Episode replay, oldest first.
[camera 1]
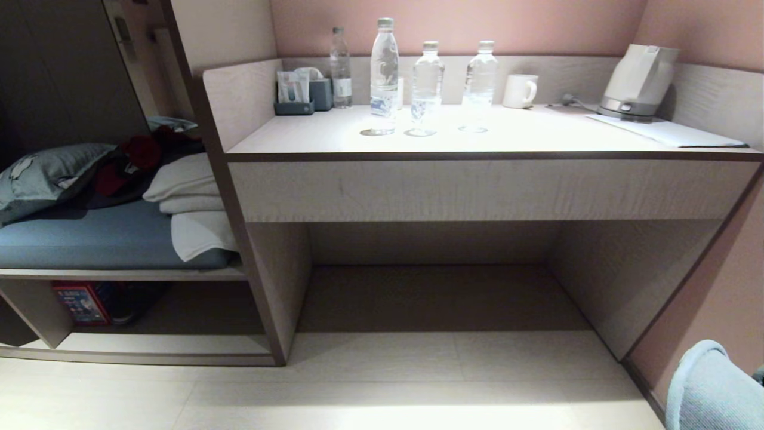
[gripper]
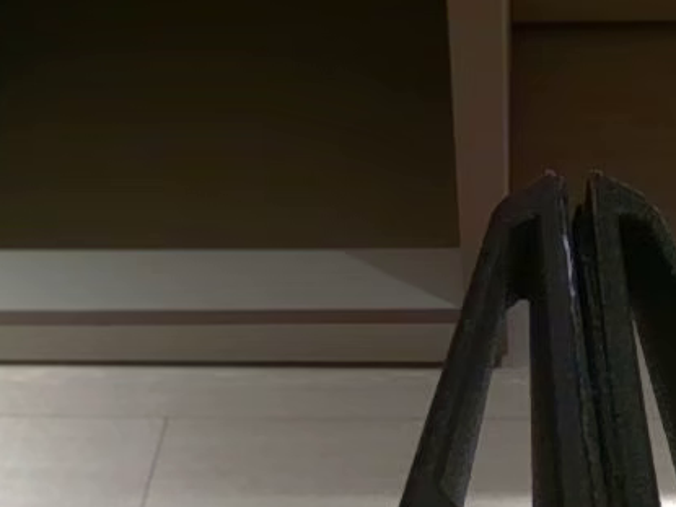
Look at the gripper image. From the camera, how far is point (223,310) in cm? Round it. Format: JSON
{"value_cm": 91}
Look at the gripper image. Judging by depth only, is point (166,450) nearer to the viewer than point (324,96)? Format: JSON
{"value": true}
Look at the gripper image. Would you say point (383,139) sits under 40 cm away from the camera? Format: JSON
{"value": false}
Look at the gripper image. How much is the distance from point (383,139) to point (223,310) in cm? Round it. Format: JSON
{"value_cm": 24}
